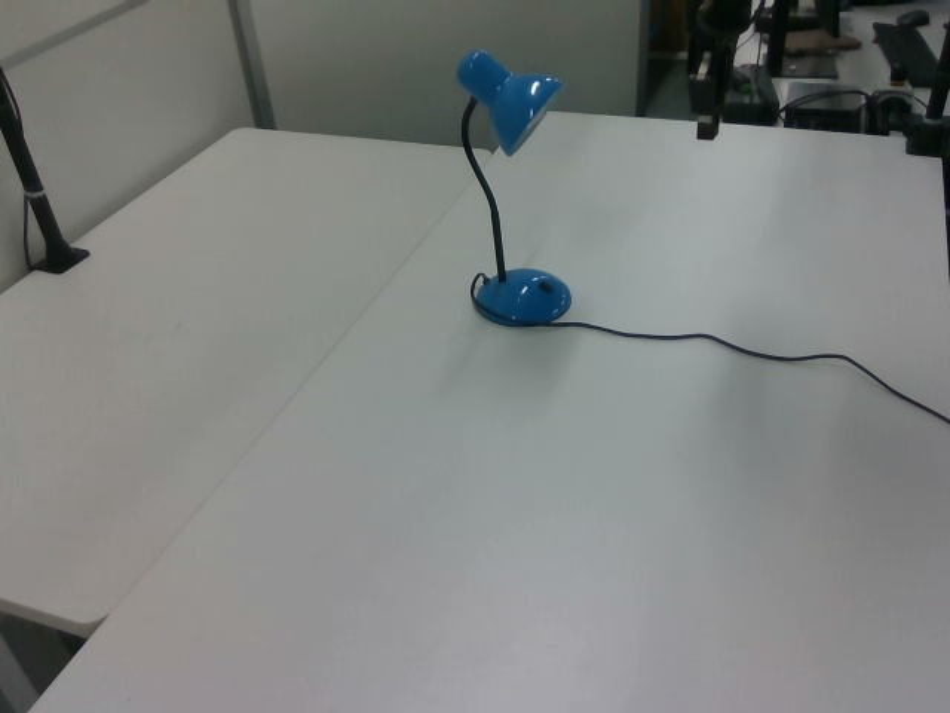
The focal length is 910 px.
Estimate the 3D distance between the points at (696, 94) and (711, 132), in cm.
7.3
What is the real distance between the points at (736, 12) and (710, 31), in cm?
3.3
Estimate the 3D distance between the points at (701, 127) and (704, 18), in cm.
13.1
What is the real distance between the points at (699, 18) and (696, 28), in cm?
1.2
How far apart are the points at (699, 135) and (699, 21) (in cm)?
13.8
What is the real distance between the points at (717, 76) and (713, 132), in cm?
7.1
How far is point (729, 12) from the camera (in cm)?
97.8
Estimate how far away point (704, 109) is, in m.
1.043
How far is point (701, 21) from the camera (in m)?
0.992
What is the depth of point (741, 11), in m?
0.982
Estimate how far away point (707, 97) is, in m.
1.020
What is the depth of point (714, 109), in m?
1.041
